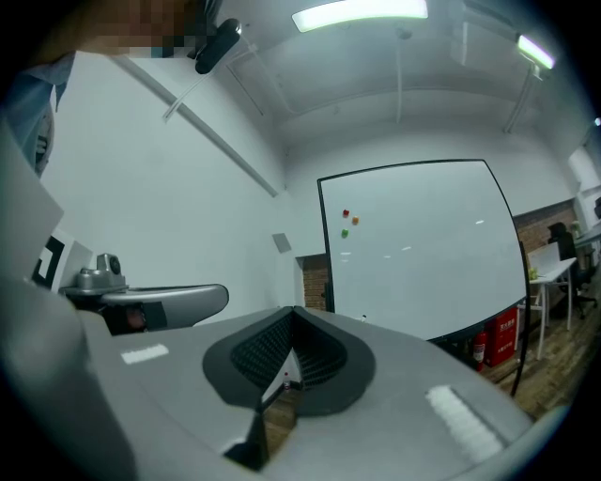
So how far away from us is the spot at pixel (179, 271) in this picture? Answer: 566 millimeters.
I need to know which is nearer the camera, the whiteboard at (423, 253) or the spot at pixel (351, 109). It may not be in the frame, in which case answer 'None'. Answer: The whiteboard at (423, 253).
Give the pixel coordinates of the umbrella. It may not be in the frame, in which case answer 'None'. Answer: None
